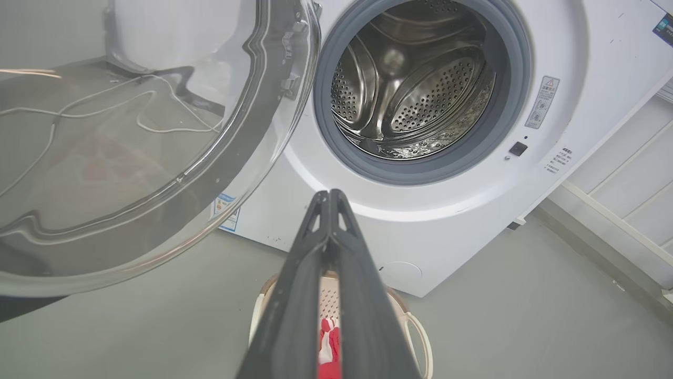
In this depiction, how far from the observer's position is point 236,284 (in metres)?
0.570

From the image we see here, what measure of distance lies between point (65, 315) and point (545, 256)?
65.47 inches

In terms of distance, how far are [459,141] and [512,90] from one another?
122 millimetres

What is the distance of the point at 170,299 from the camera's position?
19.81 inches

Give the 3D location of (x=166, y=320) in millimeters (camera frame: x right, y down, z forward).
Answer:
(-312, 260, 472)

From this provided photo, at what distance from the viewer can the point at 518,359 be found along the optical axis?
691 mm

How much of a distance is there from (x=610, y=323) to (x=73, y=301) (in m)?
1.714

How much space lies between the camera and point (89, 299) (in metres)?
0.451

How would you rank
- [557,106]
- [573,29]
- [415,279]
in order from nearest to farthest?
[573,29] < [557,106] < [415,279]

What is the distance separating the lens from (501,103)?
418 mm

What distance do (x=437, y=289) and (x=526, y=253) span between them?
651 millimetres

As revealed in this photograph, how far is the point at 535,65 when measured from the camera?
1.226 ft

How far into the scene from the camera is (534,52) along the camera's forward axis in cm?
36.5

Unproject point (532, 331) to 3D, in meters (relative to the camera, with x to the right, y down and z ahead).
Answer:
(0.630, 0.476, 0.789)

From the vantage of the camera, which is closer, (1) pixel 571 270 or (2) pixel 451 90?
(2) pixel 451 90

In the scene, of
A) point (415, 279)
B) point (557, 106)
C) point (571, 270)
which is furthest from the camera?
point (571, 270)

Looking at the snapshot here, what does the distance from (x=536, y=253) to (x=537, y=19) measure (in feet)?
3.925

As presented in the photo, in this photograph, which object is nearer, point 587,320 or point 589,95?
point 589,95

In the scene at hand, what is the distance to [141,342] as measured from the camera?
433 millimetres

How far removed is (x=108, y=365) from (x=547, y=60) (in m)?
0.831

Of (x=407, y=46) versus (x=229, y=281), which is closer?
(x=229, y=281)

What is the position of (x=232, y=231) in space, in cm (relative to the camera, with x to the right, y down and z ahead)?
(-24.8, 12.1, 63.0)

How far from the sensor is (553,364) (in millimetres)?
716
